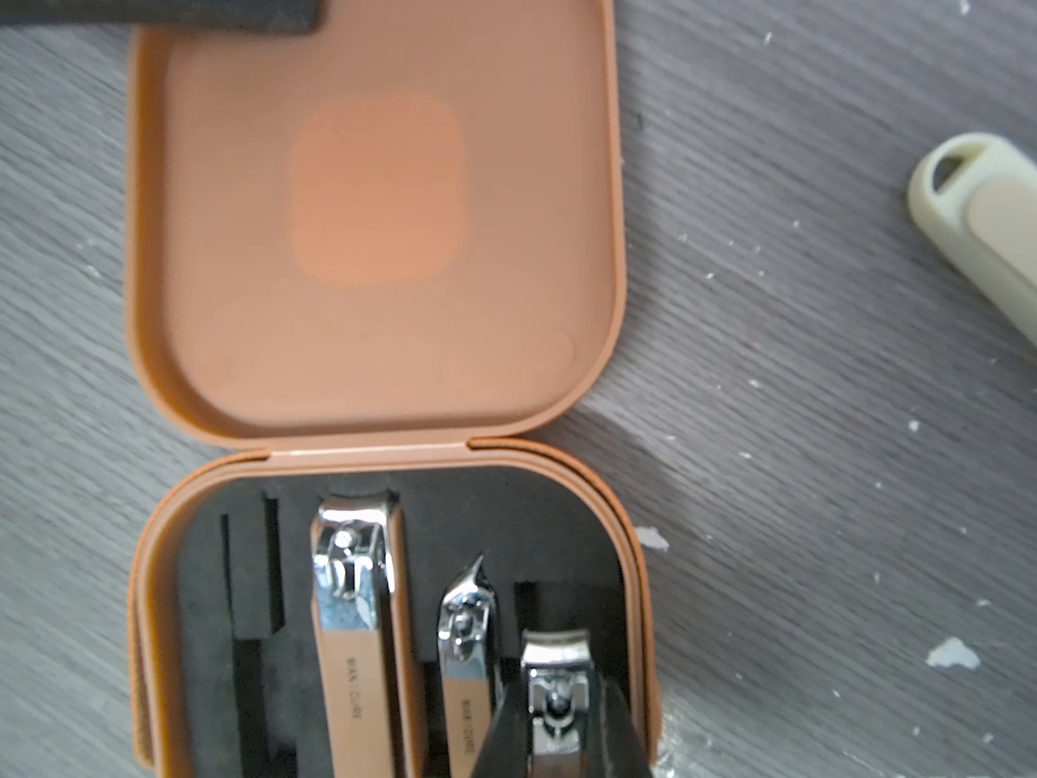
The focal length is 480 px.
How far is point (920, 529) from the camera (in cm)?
10.6
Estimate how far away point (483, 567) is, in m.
0.10
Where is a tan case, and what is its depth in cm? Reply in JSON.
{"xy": [378, 282], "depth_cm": 10.6}
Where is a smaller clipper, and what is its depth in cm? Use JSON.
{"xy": [559, 665], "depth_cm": 8.7}
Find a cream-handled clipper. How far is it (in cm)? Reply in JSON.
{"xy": [355, 529], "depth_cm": 9.4}
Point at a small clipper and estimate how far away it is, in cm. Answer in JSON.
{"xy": [469, 650], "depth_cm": 9.5}
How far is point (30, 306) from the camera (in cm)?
11.8
